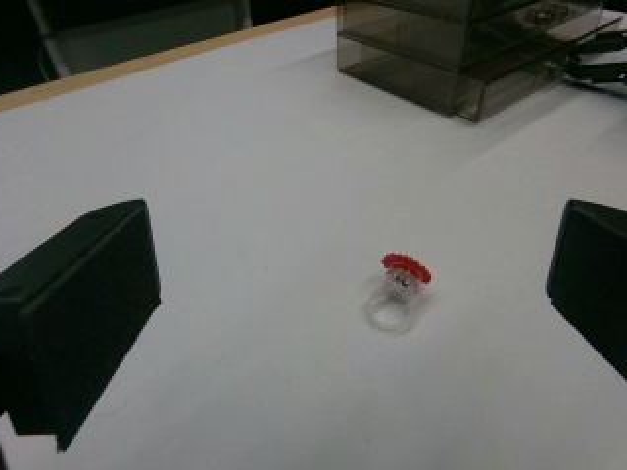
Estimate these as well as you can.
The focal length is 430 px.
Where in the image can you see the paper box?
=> can't see any paper box
